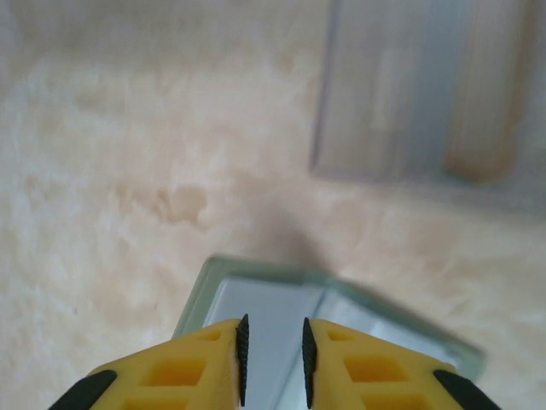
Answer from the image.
<question>Would you say the surface at [336, 293] or the surface at [58, 330] is farther from the camera?</question>
<answer>The surface at [58, 330]</answer>
<question>is the camera less than 0.12 m away from the surface at [444, 75]</question>
<answer>No</answer>
<question>Give me the range from the camera to the surface at [176, 237].</question>
<answer>0.222 m</answer>
<question>Could you estimate how much farther the surface at [525, 307] is from the camera than the surface at [232, 396]?</question>
<answer>0.083 m</answer>
<question>How far off is the surface at [438, 79] from whoever took this picture?</question>
<answer>0.165 m</answer>
<question>If you stretched a string from the surface at [525, 307] straight to the surface at [444, 75], how long would it be?</question>
<answer>0.116 m</answer>
<question>How far is it from the surface at [58, 330] over to the surface at [336, 293]?</question>
<answer>0.225 m</answer>
